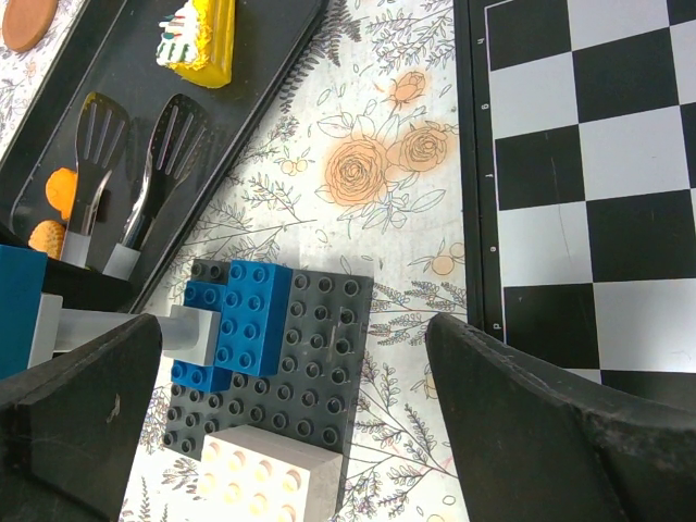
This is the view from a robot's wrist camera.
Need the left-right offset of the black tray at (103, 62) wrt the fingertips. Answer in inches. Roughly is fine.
left 7 in

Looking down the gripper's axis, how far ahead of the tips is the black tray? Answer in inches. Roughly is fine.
13 in

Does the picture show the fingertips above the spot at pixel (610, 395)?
yes

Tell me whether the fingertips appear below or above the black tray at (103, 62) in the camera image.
below

